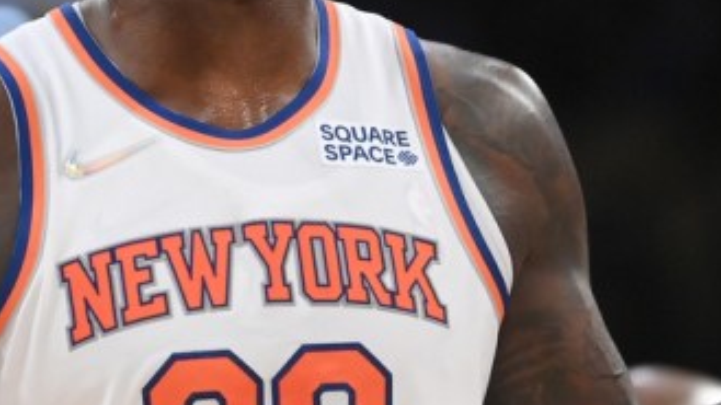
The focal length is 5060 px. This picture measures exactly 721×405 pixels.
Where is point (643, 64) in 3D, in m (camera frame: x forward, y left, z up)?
(23.26, -1.30, 0.63)

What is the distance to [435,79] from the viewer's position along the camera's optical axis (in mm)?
7174

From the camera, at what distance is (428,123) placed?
7007 mm

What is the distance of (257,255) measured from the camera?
656 cm

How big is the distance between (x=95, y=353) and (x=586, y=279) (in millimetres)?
1024

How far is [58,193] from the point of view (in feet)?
21.6

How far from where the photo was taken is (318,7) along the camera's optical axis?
23.9 feet

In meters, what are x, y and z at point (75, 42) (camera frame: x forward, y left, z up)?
(7.00, 0.39, 0.22)

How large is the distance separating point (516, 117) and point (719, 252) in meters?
13.7

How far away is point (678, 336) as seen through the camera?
805 inches

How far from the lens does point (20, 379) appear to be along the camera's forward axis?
21.2 ft

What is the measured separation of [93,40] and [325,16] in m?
0.40

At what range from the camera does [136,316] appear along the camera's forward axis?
21.0 feet

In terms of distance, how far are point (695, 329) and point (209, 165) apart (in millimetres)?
13895

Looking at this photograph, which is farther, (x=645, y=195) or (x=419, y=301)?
(x=645, y=195)

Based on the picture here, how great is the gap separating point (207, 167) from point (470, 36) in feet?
55.7

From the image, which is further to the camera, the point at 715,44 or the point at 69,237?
the point at 715,44

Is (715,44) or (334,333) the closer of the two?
(334,333)

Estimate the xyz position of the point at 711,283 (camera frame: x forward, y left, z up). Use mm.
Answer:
(20736, -1437, -332)

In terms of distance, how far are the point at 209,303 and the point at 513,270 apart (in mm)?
665

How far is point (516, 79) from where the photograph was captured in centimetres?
728
